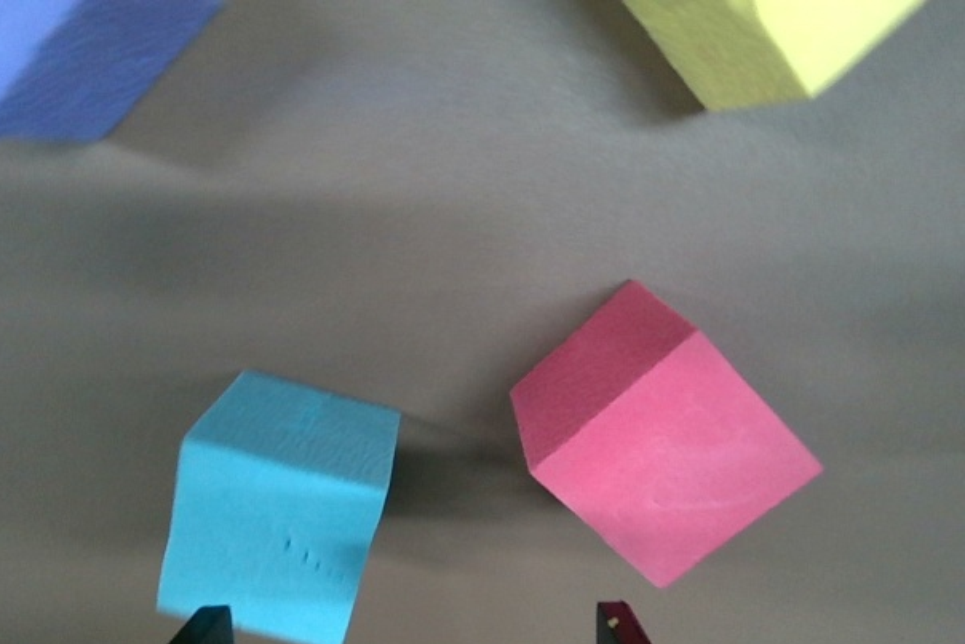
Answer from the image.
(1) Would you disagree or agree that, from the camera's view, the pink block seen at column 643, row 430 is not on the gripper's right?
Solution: Disagree
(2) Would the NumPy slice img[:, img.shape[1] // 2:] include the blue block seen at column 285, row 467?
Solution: No
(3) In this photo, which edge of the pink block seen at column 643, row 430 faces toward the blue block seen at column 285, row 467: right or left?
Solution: Left
